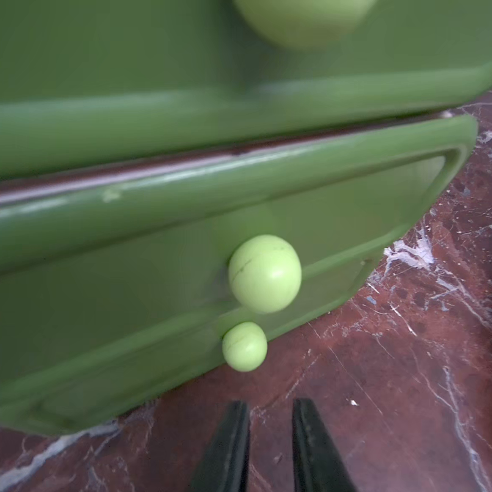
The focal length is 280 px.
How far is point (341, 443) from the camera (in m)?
0.170
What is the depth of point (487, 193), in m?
0.344
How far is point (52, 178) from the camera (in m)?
0.053
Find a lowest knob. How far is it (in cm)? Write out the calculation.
Position in the image: (244, 346)
Edge pixels: (223, 354), (266, 340)
Apparent size = √((266 − 223)² + (354 − 340)²) = 45 px
Real size ≈ 2.3 cm
Distance from the camera = focal length × real size / apparent size = 280 × 2.3 / 45 = 14.3 cm
